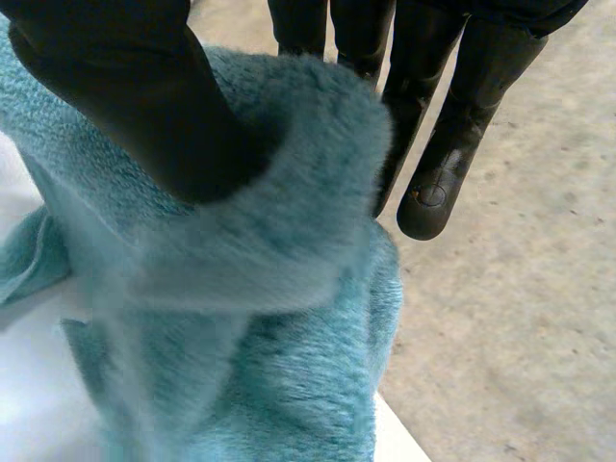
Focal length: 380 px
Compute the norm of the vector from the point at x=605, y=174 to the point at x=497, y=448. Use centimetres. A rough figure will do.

41 centimeters.

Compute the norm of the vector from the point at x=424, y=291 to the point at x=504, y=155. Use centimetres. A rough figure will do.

23 centimeters.

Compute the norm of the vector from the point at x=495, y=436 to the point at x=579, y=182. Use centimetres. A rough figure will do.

38 centimeters.

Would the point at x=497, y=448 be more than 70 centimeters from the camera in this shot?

No.

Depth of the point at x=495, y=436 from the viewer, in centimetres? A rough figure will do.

54 centimeters.

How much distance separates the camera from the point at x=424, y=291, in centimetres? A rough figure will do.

59 centimeters.

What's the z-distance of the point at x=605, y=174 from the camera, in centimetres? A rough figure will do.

50 centimeters.

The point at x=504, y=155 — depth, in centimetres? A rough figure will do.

55 centimeters.

